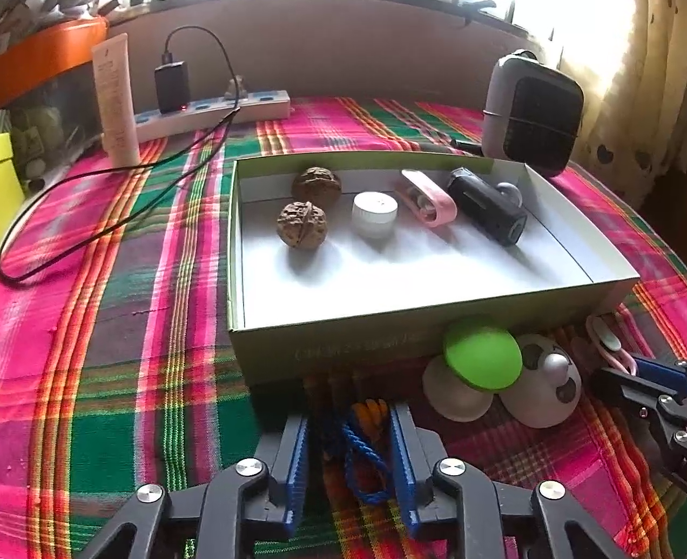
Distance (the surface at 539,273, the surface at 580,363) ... 7.0 centimeters
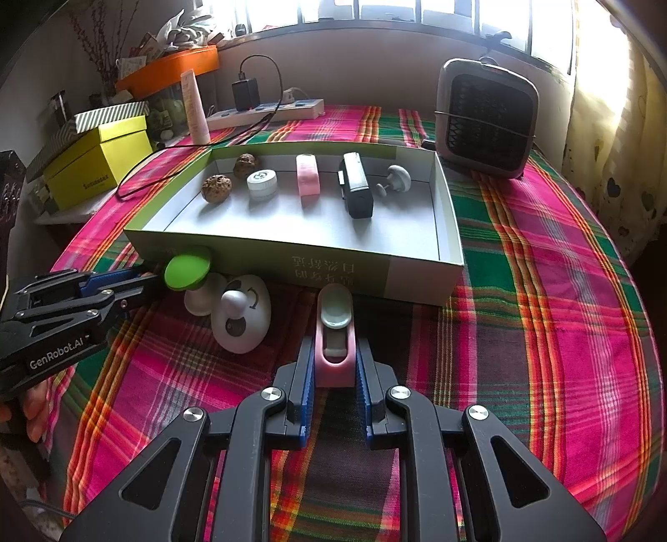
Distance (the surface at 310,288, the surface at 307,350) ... 5.5 centimeters
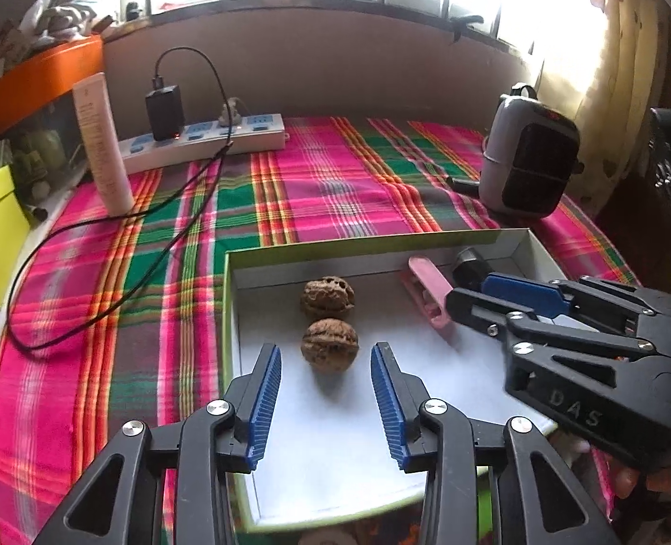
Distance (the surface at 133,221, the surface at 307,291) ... 19.8 centimeters
